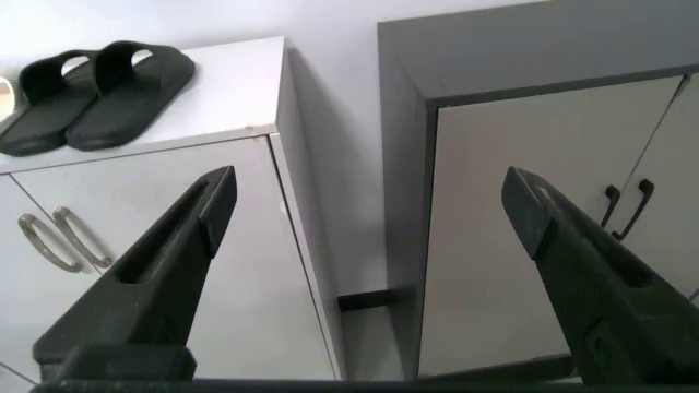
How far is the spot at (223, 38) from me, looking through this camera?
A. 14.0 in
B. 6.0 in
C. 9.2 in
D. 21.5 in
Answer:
D. 21.5 in
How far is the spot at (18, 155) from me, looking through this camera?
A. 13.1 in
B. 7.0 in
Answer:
A. 13.1 in
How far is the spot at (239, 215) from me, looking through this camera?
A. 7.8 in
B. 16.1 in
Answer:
B. 16.1 in
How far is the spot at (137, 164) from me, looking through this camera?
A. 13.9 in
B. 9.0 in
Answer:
A. 13.9 in
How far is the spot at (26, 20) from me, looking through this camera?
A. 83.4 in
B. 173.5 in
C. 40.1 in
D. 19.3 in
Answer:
D. 19.3 in
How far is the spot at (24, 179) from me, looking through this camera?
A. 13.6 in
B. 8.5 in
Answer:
A. 13.6 in
